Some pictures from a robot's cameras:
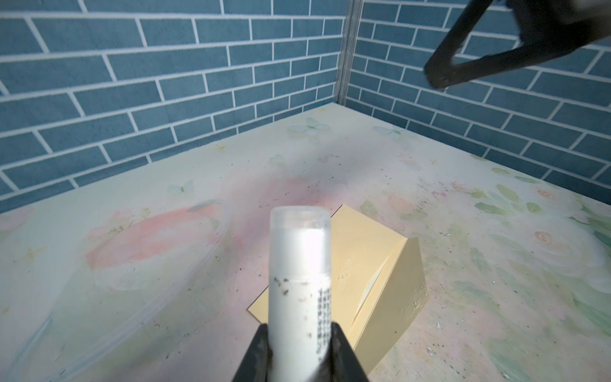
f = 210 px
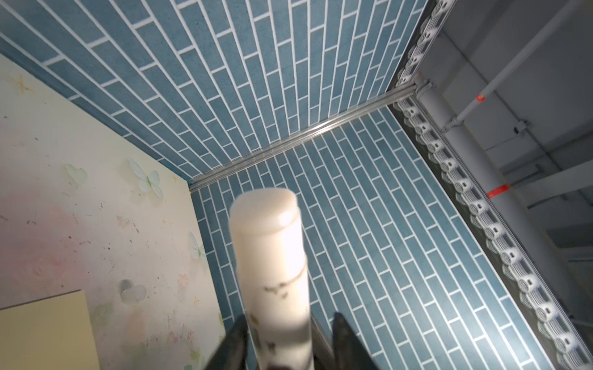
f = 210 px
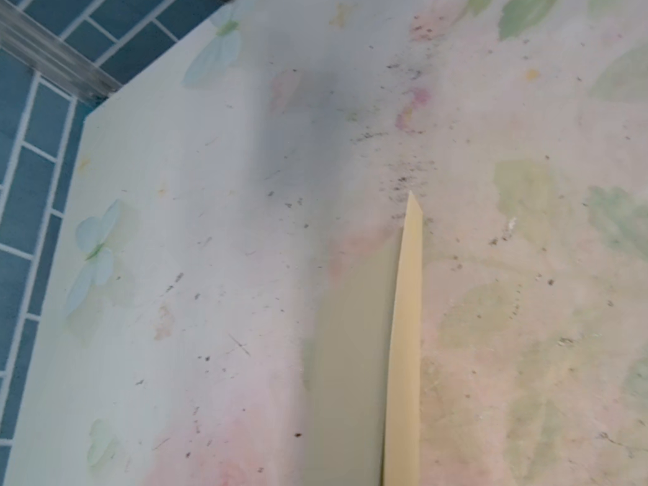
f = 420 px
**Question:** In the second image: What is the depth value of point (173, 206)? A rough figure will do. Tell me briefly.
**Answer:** Roughly 24 in from the viewpoint.

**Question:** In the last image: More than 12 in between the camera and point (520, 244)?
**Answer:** no

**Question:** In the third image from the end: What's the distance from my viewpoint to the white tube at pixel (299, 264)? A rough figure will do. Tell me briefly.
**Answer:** Close to 3 in.

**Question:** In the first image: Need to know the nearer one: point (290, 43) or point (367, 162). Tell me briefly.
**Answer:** Point (367, 162), by the look of it.

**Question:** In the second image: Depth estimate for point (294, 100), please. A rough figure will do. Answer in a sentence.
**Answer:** It's about 26 in away.

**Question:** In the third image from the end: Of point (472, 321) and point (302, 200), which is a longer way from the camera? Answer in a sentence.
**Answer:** Point (302, 200) is more distant.

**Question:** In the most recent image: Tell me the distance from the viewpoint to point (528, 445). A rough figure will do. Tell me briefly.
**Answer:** Approximately 6 in.

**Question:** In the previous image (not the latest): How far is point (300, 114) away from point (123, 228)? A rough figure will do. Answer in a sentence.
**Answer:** The distance is about 23 in.

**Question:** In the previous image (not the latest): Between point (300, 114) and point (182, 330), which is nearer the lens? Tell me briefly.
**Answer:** Point (182, 330).

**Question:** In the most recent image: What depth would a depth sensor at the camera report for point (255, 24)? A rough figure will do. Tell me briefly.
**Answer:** Depth: 17 in.

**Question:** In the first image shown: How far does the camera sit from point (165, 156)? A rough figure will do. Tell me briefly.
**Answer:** Roughly 19 in from the viewpoint.

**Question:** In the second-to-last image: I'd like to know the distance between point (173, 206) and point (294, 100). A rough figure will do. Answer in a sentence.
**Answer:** It comes to 18 in.

